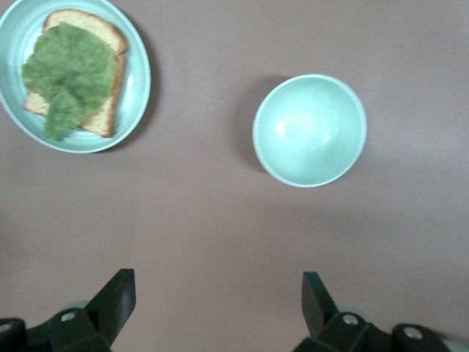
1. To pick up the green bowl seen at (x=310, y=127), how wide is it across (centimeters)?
13.8 cm
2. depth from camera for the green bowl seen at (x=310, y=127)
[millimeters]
383 mm
